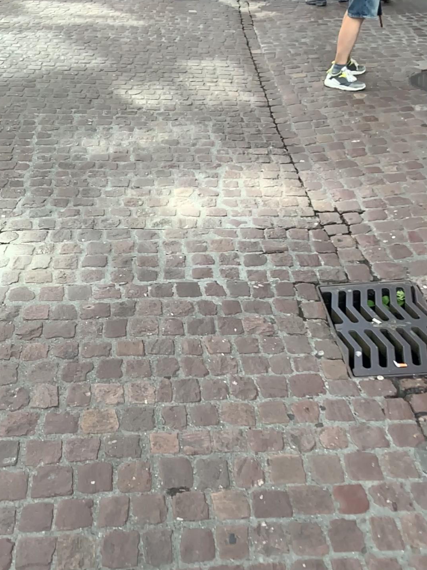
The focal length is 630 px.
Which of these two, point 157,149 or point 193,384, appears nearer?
point 193,384

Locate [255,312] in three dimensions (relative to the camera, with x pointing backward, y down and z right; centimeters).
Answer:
(-235, 10, 16)

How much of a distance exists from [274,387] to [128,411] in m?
0.47

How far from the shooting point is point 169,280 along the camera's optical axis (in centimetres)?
247

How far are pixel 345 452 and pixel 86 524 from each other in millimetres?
746

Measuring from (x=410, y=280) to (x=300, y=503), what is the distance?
1.20 metres

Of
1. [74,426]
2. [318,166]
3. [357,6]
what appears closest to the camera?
[74,426]

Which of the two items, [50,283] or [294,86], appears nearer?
[50,283]

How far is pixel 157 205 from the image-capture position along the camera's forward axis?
2.97 m

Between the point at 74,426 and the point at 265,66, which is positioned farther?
the point at 265,66

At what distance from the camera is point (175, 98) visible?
13.9 feet

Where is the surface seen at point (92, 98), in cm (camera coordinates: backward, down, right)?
(-418, -124, -80)

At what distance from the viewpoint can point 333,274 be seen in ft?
8.48

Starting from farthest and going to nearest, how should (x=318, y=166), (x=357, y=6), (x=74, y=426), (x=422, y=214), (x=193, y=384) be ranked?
(x=357, y=6)
(x=318, y=166)
(x=422, y=214)
(x=193, y=384)
(x=74, y=426)

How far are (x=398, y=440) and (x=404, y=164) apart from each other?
1.92 m

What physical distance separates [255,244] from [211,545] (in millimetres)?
1453

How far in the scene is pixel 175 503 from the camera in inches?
64.6

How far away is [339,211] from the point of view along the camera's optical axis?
9.81 ft

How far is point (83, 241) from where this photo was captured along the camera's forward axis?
267cm

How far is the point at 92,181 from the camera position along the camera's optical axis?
3136mm

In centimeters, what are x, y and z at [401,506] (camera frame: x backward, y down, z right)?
(-167, 58, 49)

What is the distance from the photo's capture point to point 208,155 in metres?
3.49

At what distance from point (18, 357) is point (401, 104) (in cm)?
313
